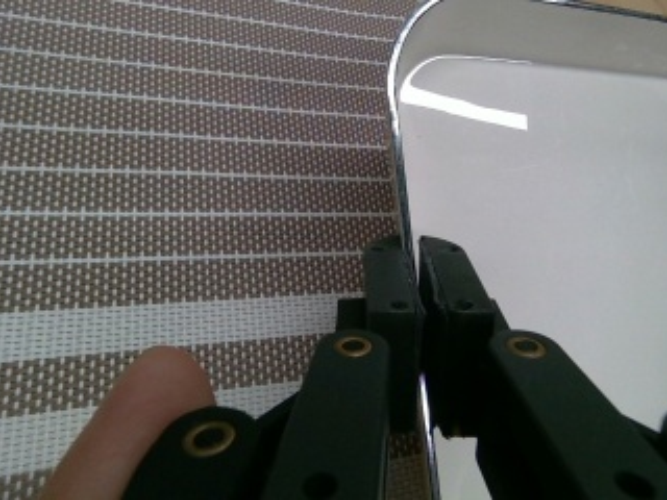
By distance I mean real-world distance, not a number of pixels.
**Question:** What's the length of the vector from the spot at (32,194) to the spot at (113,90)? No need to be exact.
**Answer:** 4 cm

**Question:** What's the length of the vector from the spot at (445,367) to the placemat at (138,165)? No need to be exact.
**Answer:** 10 cm

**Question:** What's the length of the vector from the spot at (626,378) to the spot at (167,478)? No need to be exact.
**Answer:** 14 cm

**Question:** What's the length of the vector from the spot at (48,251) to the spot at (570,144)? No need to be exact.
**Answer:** 16 cm

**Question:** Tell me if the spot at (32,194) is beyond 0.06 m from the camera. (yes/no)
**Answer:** Yes

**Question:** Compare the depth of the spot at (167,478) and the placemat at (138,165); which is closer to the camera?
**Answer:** The spot at (167,478)

